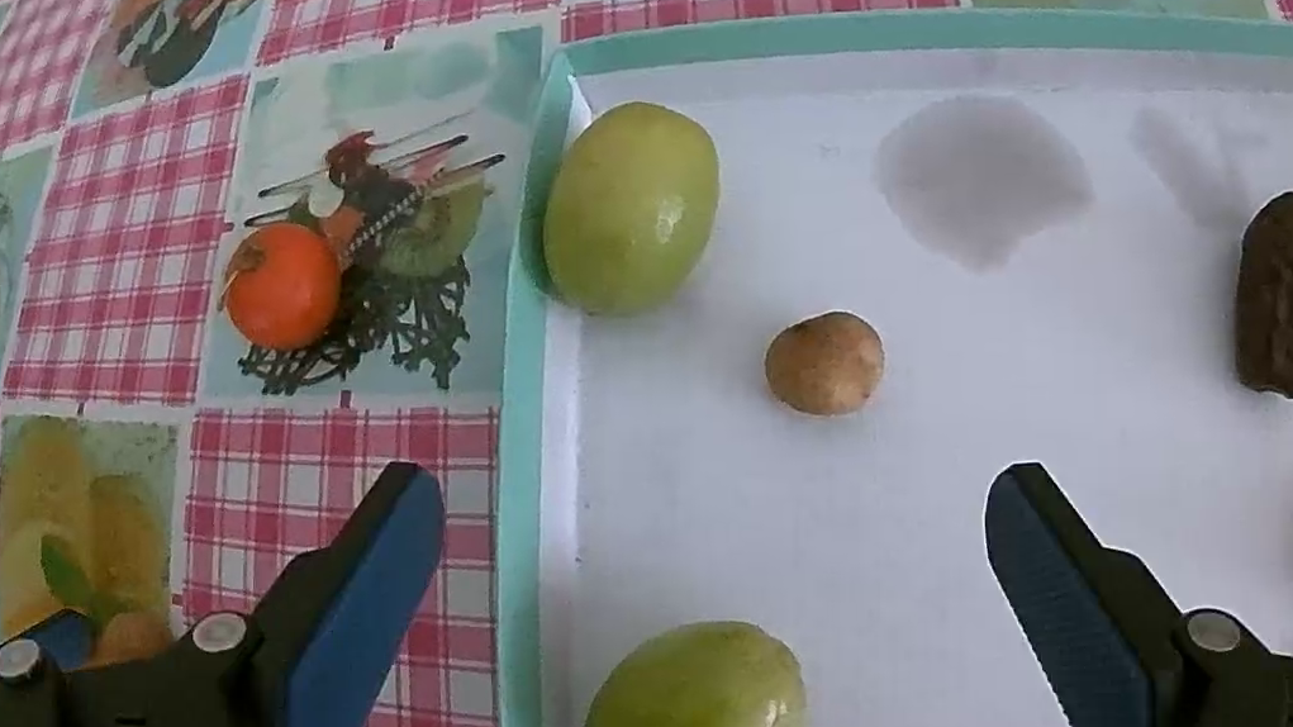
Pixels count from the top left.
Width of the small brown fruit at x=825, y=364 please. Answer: about 2.7 cm
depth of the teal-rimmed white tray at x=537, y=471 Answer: about 16.9 cm
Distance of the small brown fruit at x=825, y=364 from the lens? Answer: about 16.7 cm
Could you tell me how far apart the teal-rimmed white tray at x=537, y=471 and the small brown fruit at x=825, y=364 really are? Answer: about 6.9 cm
